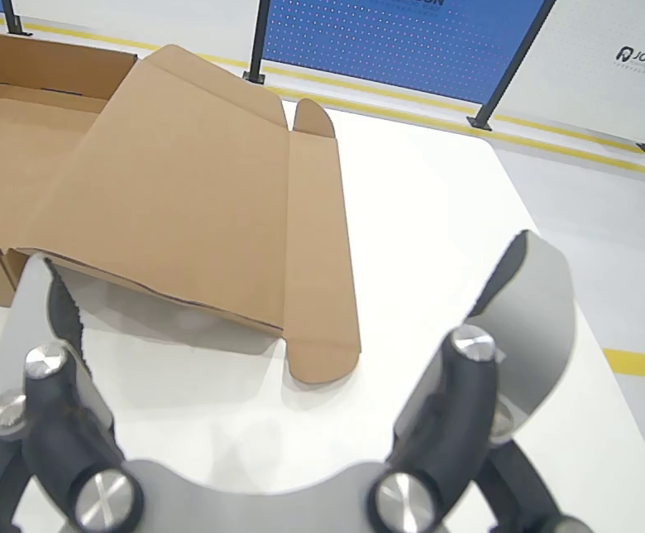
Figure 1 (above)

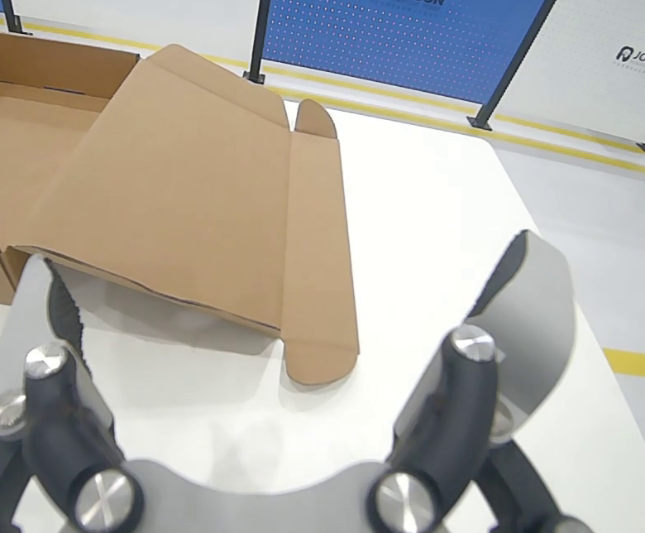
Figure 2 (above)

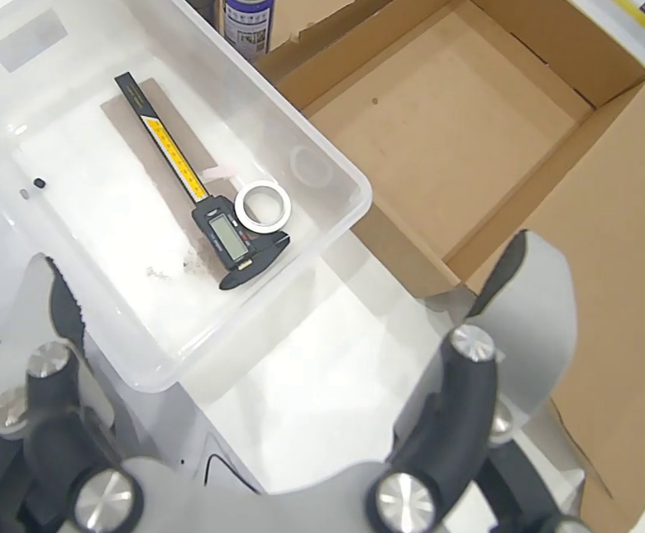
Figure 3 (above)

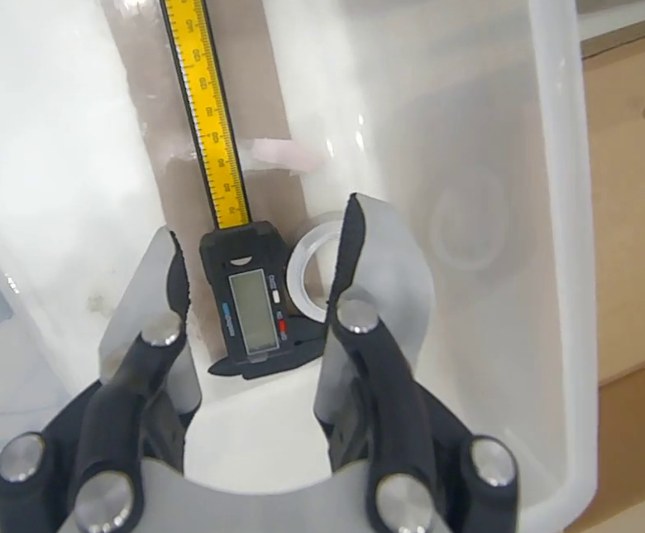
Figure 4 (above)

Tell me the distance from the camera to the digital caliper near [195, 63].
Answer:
13.3 centimetres
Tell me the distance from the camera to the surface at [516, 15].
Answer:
7.8 centimetres
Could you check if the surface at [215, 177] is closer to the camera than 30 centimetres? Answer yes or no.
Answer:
yes
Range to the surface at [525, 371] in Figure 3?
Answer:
9.0 centimetres
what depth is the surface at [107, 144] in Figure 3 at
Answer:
33.2 centimetres
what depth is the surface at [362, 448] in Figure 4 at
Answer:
7.3 centimetres
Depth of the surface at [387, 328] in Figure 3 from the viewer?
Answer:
35.5 centimetres
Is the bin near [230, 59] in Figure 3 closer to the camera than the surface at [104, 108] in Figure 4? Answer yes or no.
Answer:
no
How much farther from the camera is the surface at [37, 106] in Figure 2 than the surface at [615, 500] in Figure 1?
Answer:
10.8 centimetres
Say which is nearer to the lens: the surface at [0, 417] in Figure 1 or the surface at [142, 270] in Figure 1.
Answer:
the surface at [0, 417] in Figure 1
